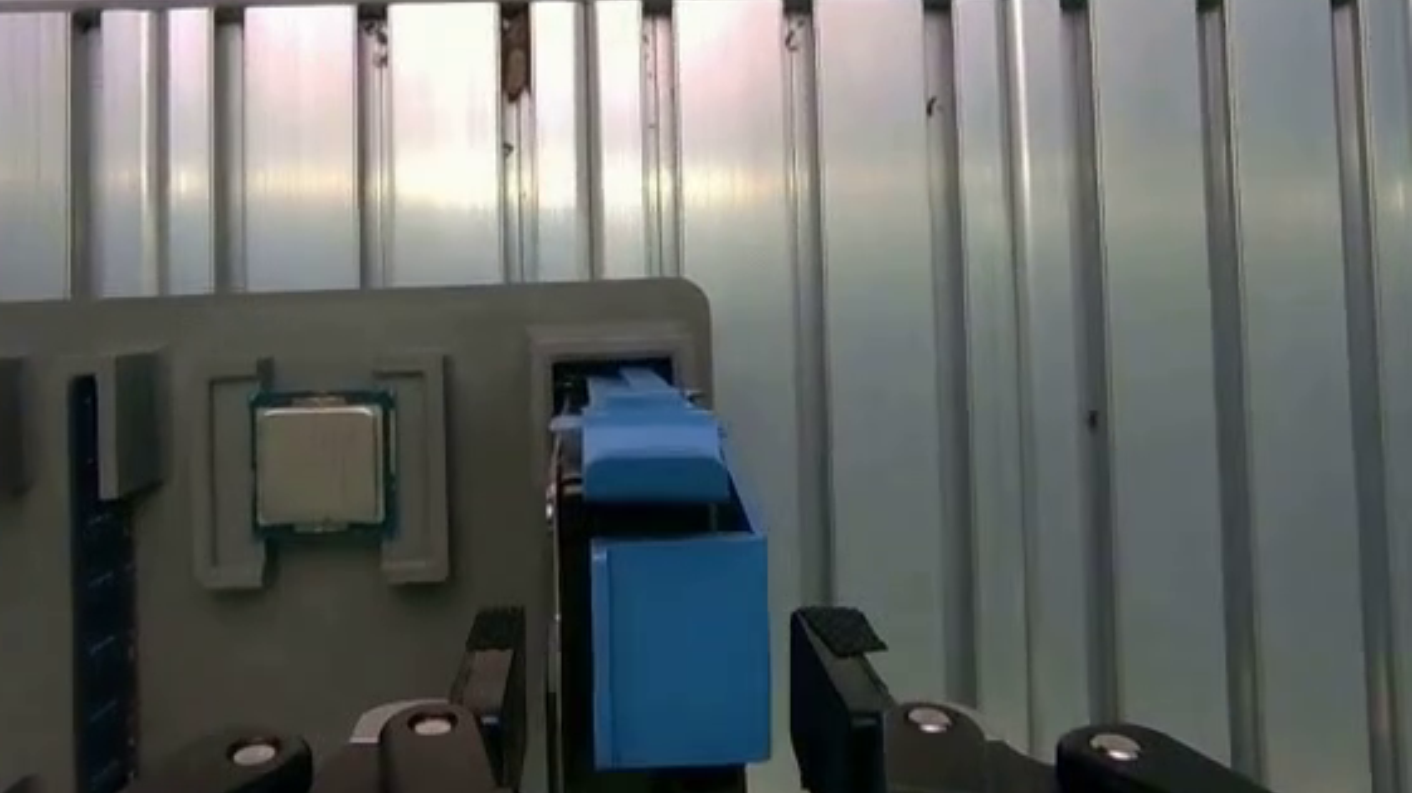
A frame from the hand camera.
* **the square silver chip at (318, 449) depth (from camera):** 25.3 cm
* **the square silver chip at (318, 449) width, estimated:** 3.3 cm
